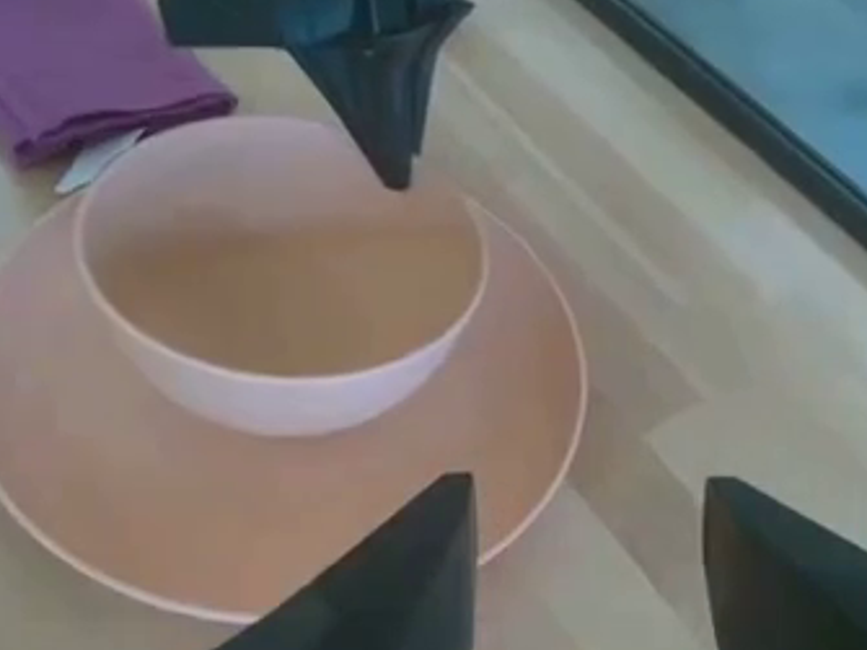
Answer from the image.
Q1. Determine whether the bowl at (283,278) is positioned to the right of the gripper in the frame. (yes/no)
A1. no

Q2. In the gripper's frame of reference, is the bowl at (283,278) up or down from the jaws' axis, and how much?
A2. 5.0 centimeters down

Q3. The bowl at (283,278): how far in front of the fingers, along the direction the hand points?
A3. about 31.4 centimeters

